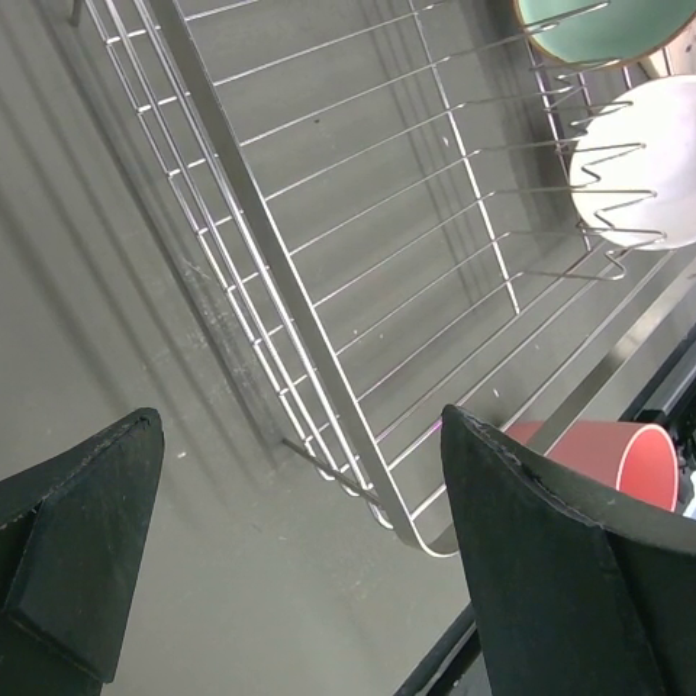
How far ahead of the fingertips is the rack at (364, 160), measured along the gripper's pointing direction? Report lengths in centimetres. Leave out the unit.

23.4

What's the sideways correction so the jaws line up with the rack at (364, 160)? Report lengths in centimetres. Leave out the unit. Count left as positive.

-3.9

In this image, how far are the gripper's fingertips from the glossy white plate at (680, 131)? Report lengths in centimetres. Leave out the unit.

39.2

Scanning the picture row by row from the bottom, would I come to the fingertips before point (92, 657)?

no

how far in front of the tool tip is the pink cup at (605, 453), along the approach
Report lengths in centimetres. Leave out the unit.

8.9

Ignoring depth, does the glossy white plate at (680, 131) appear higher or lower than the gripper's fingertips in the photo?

higher

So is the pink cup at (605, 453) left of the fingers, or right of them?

right

